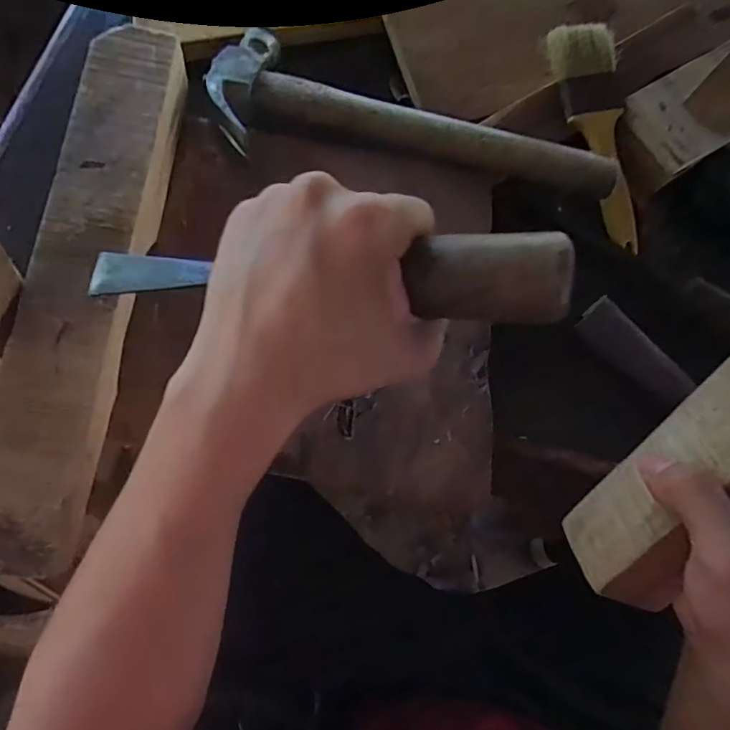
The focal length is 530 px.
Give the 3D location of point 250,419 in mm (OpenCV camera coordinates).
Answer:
(-43, 21, 202)

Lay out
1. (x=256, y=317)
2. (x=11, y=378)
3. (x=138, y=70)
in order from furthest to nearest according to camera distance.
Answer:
(x=138, y=70) > (x=11, y=378) > (x=256, y=317)

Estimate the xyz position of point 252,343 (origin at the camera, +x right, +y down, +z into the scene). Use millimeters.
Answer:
(-41, -8, 194)

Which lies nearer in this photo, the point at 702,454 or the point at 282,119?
the point at 702,454

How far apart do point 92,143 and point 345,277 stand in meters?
0.20

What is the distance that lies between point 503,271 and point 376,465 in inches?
6.26

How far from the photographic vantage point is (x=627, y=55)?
405 mm

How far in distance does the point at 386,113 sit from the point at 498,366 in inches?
9.17

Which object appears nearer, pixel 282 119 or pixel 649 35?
pixel 282 119

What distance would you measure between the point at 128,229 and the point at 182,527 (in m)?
0.16

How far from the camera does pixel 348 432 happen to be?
313mm

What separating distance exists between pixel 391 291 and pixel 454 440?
0.486ft

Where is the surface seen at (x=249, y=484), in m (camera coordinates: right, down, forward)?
(-0.047, 0.049, 0.217)

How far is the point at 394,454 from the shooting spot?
31.1 centimetres

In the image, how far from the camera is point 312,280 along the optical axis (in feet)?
0.60

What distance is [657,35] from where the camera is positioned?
402 mm

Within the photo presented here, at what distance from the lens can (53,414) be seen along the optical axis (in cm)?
25.1

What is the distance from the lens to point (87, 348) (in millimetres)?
262

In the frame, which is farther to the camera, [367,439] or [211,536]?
[367,439]

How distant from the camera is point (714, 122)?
1.261ft

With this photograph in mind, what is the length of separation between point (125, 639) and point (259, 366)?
127 mm

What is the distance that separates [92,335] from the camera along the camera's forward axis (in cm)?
26.3

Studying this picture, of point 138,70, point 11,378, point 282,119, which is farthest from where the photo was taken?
point 282,119
